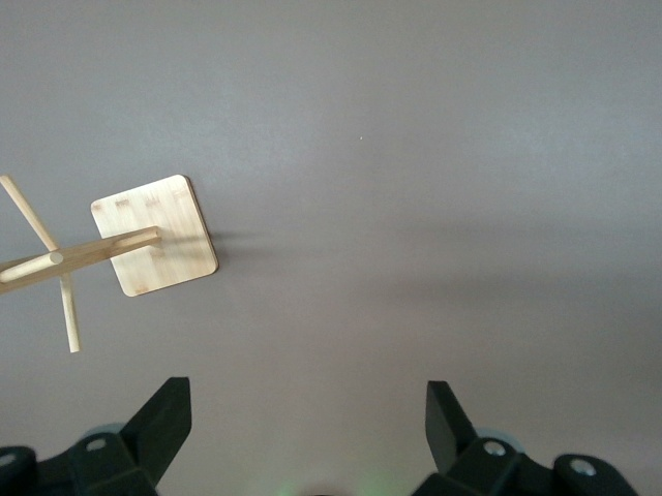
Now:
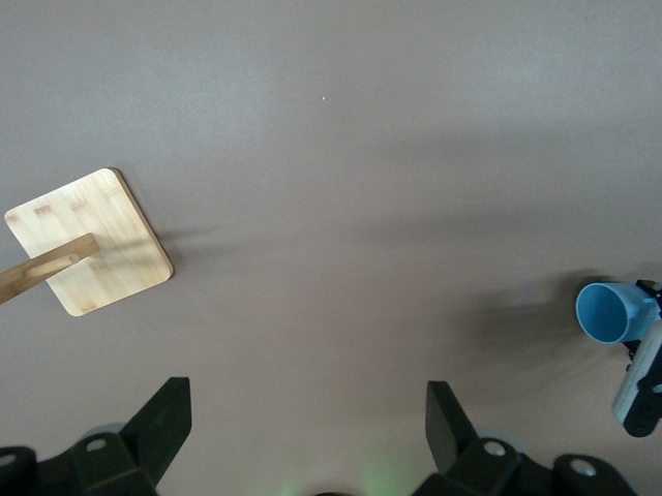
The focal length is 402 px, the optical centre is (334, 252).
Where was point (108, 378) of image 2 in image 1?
[144, 357]
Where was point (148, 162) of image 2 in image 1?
[213, 174]
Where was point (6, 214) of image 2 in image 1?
[93, 203]
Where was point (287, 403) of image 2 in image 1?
[297, 400]
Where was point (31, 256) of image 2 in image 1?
[103, 237]
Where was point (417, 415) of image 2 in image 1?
[414, 426]
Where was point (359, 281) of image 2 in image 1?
[374, 293]
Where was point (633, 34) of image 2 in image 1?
[612, 114]
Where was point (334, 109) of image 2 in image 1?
[369, 147]
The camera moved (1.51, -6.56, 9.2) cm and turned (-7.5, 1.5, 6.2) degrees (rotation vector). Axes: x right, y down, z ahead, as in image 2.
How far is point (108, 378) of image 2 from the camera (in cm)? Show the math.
In image 1: (144, 357)
Lens distortion: small
With the camera's turn undone = (144, 357) rotated by (7.5, -1.5, -6.2) degrees = (146, 323)
Parallax in y = 323 - 378 = -55 px
Pixels from centre = 323 - 252 = 71 px
Depth = (focal length * move down - pixels from centre * move ahead) / parallax = (402 * (-6.56) - 71 * 9.2) / (-55) = (-2637.12 - 653.2) / (-55) = -3290.32 / (-55) = 59.8 cm
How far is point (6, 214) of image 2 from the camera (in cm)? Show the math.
In image 1: (93, 203)
Lens distortion: small
With the camera's turn undone = (93, 203) rotated by (7.5, -1.5, -6.2) degrees = (66, 175)
Parallax in x = 66 - 6 = 60 px
Pixels from centre = 66 - 334 = -268 px
Depth = (focal length * move right - pixels from centre * move ahead) / parallax = (402 * 1.51 - (-268) * 9.2) / 60 = (607.02 - (-2465.6)) / 60 = 3072.62 / 60 = 51.2 cm
